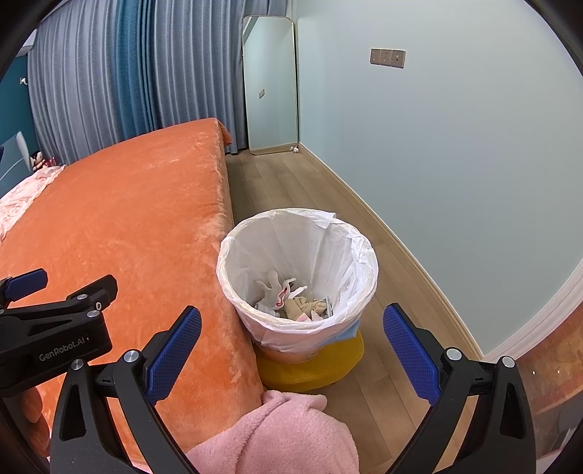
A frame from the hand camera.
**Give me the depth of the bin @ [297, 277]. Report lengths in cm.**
About 54.0 centimetres from the camera.

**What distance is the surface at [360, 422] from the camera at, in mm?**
538 millimetres.

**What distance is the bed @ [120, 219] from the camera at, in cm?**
48.3 centimetres or so.

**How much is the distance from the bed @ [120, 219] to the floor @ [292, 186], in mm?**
It comes to 1232 millimetres.

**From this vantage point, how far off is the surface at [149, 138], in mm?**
1103 millimetres or so.

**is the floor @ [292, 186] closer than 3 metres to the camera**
yes

